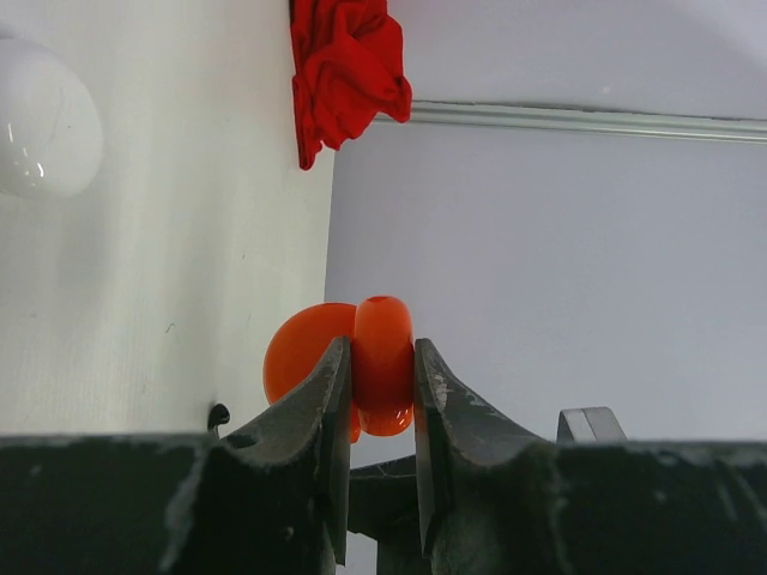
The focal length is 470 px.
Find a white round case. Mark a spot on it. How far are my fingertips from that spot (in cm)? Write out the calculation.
Where the fingertips would meet: pixel (383, 346), depth ≈ 14.9 cm
White round case: pixel (42, 121), depth ≈ 14.3 cm
Forward = object depth - fingertip depth = 14.3 - 14.9 = -0.6 cm
Right of the fingertips ≈ -10.6 cm
Down from the fingertips ≈ -7.0 cm
Straight-line distance = sqrt(forward^2 + right^2 + down^2) = sqrt((-0.6)^2 + (-10.6)^2 + (-7.0)^2) = 12.7 cm
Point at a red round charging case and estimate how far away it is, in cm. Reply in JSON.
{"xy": [384, 353], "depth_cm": 13.9}
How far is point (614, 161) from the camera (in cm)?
82.2
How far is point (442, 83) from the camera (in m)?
0.77
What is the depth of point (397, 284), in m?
0.83
